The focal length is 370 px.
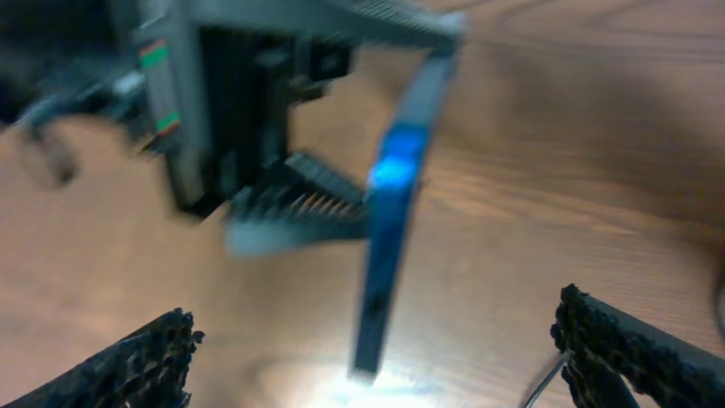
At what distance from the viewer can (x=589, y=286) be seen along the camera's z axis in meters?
0.354

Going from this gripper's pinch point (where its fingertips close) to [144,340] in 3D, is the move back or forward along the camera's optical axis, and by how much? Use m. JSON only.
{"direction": "back", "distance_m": 0.017}

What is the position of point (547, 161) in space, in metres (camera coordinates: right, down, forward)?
(0.204, -0.044, 0.396)

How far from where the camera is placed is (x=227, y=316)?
43.8 cm

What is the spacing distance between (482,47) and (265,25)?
1.363 feet

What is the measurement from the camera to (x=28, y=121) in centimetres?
16.2

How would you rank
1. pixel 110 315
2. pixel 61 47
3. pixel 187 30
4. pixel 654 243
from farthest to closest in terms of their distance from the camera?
1. pixel 110 315
2. pixel 654 243
3. pixel 61 47
4. pixel 187 30

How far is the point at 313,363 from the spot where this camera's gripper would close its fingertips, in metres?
0.338

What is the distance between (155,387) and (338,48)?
0.602 ft

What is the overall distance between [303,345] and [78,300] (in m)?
0.335

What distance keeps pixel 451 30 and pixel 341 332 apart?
0.349m

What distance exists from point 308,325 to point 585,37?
1.507 feet

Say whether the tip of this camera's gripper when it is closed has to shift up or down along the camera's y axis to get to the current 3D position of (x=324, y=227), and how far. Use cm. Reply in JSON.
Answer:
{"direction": "up", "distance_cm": 2.4}

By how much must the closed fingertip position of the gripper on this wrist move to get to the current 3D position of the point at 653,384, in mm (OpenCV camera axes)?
(51, -3, -31)

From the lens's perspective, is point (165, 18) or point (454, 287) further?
point (454, 287)

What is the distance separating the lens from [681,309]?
13.03 inches

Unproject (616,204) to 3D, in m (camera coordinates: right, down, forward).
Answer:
(0.260, 0.002, 0.368)

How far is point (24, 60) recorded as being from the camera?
0.141 metres

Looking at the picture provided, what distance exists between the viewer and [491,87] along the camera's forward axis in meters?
0.435

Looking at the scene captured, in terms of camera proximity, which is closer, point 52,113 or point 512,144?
point 52,113

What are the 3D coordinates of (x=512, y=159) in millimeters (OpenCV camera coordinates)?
(170, -48, 406)

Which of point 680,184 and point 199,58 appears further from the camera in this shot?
point 680,184

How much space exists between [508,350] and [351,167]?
0.260 m

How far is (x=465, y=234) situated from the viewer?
15.60 inches

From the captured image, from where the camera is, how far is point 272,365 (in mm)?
409

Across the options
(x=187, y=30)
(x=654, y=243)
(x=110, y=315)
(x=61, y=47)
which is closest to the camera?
(x=187, y=30)

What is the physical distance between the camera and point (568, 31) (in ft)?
1.414
